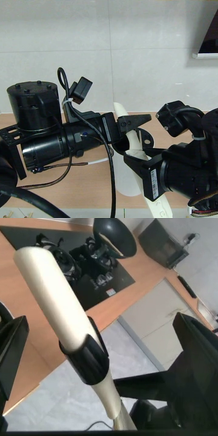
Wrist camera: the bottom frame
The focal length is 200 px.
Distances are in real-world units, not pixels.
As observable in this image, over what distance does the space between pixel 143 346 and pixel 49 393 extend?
1211mm

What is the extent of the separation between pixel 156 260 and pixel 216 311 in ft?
2.748

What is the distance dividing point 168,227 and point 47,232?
4.859 feet

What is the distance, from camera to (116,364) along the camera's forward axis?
1.968 m

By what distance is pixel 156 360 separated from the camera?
7.383 feet

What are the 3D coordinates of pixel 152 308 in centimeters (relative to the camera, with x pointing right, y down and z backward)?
(41.4, -18.1, -200.0)

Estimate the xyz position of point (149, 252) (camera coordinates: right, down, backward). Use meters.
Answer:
(0.333, -0.629, -1.726)

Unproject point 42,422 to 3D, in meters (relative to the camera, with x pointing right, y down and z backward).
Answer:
(-0.419, 0.603, -1.196)

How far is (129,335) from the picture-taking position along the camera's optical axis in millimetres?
2323

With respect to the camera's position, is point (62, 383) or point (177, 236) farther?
point (177, 236)

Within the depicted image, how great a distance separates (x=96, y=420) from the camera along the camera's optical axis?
1.548m

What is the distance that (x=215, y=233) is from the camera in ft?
6.094

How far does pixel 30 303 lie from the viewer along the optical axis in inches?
22.04

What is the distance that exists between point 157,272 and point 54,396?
1239 mm

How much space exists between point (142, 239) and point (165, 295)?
0.542 m

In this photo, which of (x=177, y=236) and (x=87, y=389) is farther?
(x=177, y=236)

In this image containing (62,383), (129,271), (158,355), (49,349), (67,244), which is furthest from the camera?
(158,355)

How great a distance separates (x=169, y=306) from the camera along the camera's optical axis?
1.928 m

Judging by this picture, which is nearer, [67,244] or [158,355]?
[67,244]

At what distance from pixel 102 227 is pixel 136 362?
5.043ft

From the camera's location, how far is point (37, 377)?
447 mm

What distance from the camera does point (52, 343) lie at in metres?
0.539

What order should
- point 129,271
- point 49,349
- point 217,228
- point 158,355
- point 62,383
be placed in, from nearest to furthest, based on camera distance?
point 49,349 → point 129,271 → point 62,383 → point 217,228 → point 158,355
